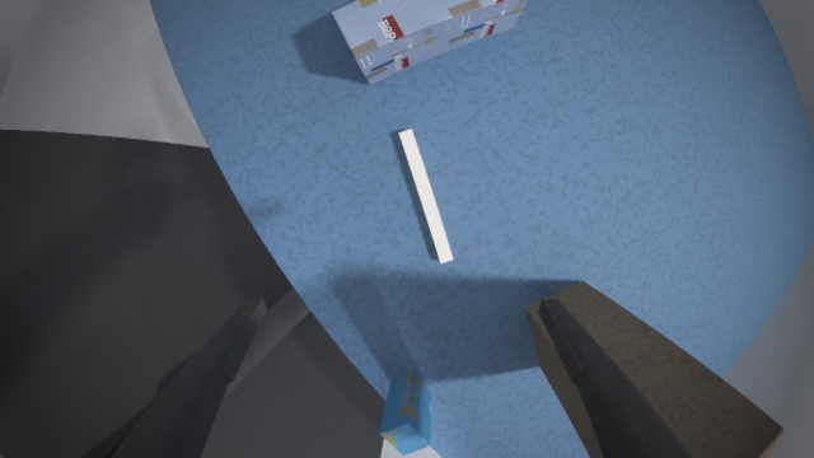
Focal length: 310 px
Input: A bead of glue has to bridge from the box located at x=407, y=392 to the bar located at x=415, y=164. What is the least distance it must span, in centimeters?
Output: about 12.1 cm
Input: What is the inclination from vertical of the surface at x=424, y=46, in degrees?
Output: about 0 degrees
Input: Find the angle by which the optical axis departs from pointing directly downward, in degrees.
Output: about 9 degrees
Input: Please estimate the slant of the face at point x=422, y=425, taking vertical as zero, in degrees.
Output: about 0 degrees
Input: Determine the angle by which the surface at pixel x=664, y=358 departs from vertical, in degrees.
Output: about 0 degrees
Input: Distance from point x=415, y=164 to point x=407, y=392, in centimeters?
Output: about 20.6 cm
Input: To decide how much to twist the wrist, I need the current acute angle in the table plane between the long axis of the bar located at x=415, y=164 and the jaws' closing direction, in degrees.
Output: about 72 degrees
